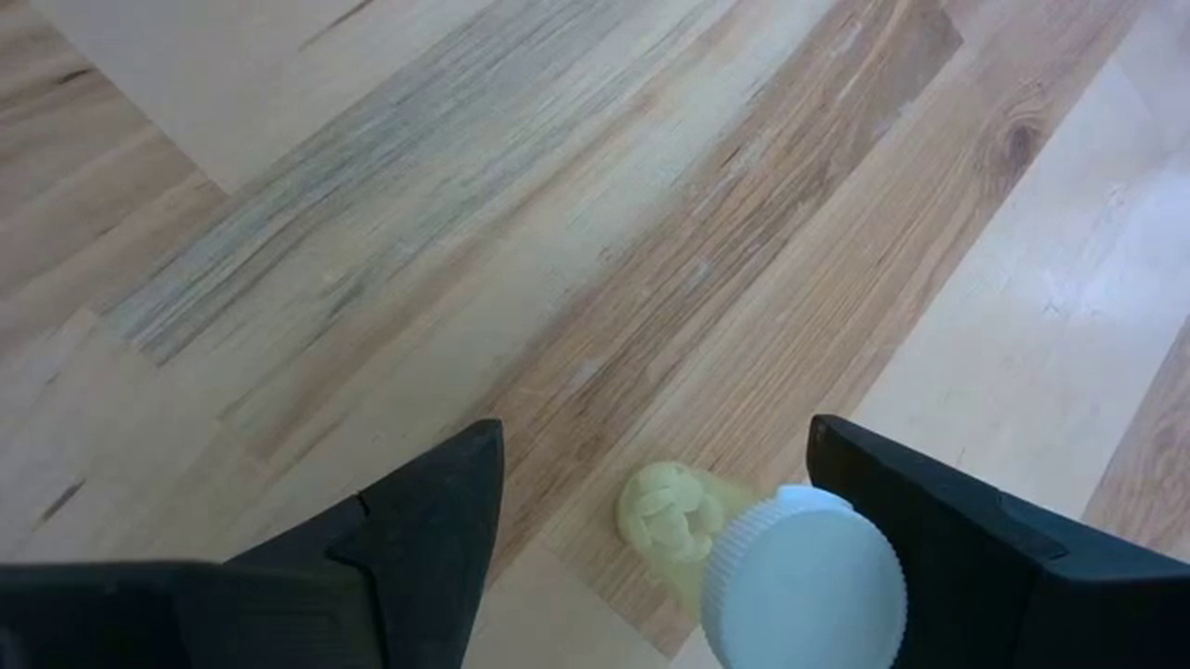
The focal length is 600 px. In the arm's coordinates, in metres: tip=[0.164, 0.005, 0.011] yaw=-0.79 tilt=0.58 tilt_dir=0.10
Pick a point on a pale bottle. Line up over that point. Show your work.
Pale bottle: pixel (809, 580)
Where the gripper would land: (606, 436)
Offset right in the image: about -0.001 m
Offset up in the image: about -0.013 m
Image right, in the arm's axes = (cos(yaw), sin(yaw)) = (cos(-0.79), sin(-0.79)) = (0.704, -0.710)
Image up, in the arm's axes = (-sin(yaw), cos(yaw)) = (0.710, 0.704)
Move = offset right * image right + offset up * image up = -0.001 * (0.704, -0.710) + (-0.013) * (0.710, 0.704) = (-0.010, -0.008) m
Target = tip + move = (0.164, 0.005) + (-0.010, -0.008) = (0.154, -0.003) m
Length of the move = sqrt((-0.010)^2 + (-0.008)^2) = 0.013 m
Lined up already (within 0.02 m)? 0.013 < 0.02, so yes
